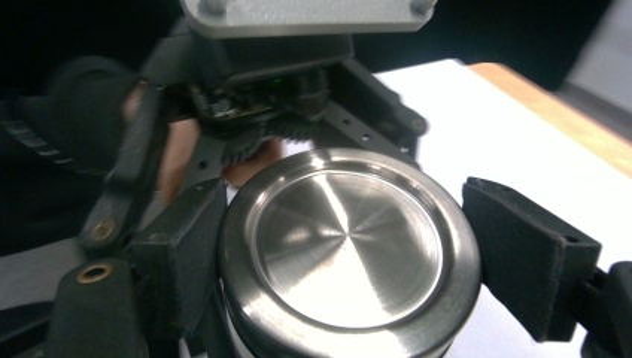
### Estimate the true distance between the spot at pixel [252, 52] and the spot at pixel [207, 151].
Approximately 39 millimetres.

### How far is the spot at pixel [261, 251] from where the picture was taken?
The camera is 77 millimetres from the spot at pixel [261, 251].

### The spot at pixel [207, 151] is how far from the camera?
Roughly 110 millimetres.

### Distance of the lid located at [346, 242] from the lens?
I'd say 79 millimetres.

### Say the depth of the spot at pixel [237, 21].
Looks like 67 millimetres.

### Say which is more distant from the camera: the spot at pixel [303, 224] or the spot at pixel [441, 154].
the spot at pixel [441, 154]

